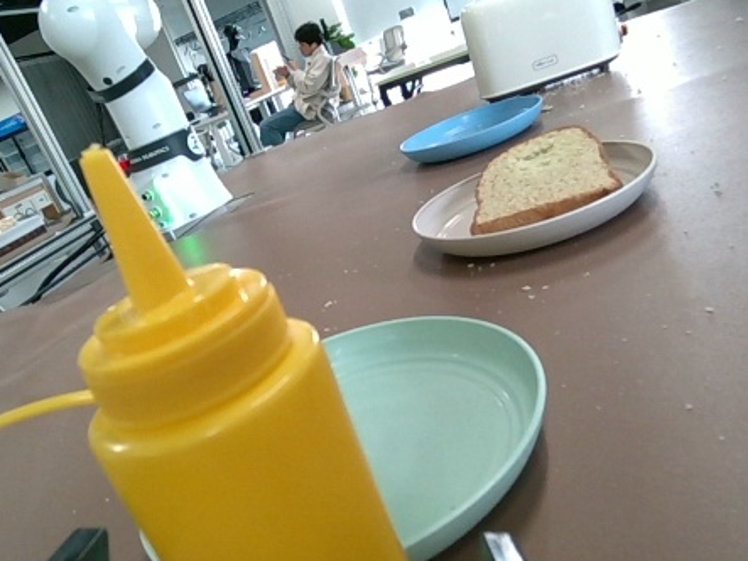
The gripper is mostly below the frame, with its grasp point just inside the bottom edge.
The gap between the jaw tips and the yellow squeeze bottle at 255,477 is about 2.4 in.
